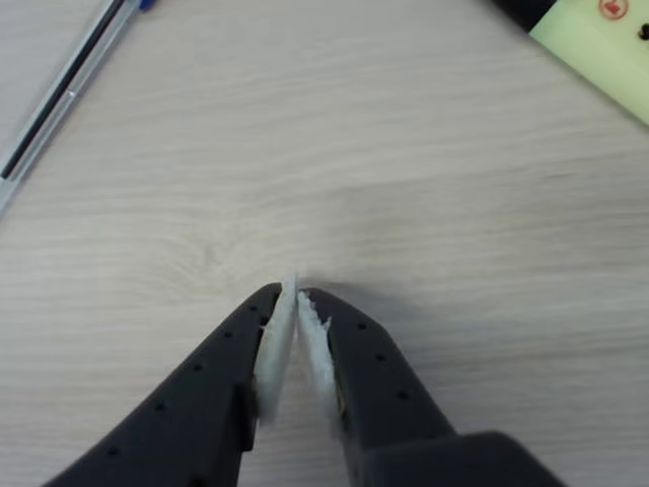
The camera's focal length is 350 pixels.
> Need depth of the pen located at (62, 96) from the camera.
5.6 inches
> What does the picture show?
A dark gripper with white-lined fingertips is over a pale wood-grain surface, with a clear-barrelled pen at the top left and a pale yellow-green object with a black end at the top right.
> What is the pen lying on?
A pale wood-grain surface
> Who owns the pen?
I can't tell from the photo who owns it.
